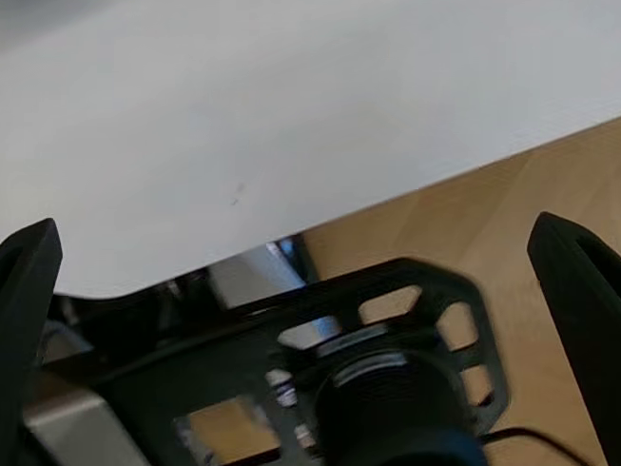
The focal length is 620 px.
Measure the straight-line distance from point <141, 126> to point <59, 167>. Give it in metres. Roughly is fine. Best guess: 0.04 metres.
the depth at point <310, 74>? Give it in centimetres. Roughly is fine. The camera is 28 centimetres from point <310, 74>.
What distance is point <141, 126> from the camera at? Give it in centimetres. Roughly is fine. Roughly 27 centimetres.
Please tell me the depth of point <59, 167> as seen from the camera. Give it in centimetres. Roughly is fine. Around 27 centimetres.
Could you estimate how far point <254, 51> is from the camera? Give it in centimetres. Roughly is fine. Depth: 27 centimetres.
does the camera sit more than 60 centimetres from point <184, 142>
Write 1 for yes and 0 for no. 0
